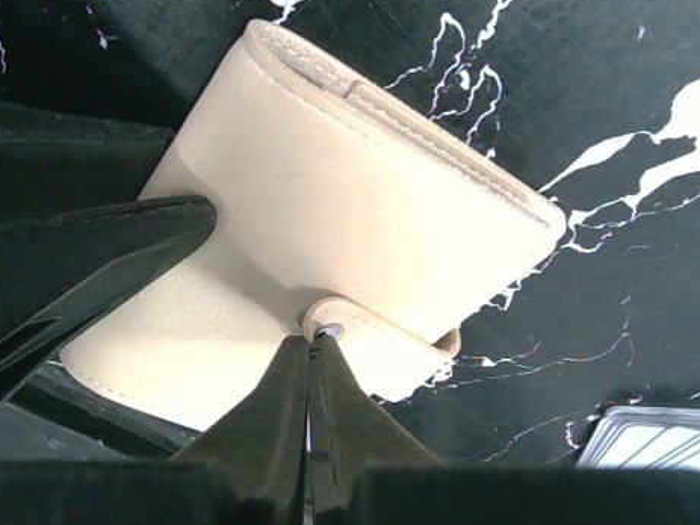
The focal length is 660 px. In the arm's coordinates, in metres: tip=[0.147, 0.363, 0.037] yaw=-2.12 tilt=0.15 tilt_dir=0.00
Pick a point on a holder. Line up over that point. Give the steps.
Holder: pixel (340, 211)
Where the gripper would land: (315, 282)
Error right in the picture ≈ 0.006 m
Error up in the picture ≈ 0.033 m
Picture right, in the arm's axes = (cos(yaw), sin(yaw)) = (cos(-2.12), sin(-2.12)) = (-0.522, -0.853)
Picture up, in the arm's axes = (-sin(yaw), cos(yaw)) = (0.853, -0.522)
Move = error right * picture right + error up * picture up = 0.006 * (-0.522, -0.853) + 0.033 * (0.853, -0.522) = (0.025, -0.022) m
Target = tip + move = (0.147, 0.363) + (0.025, -0.022) = (0.172, 0.341) m
Distance to move = sqrt(0.025^2 + (-0.022)^2) = 0.033 m
Already lined up (within 0.02 m)? 0.033 >= 0.02, so no
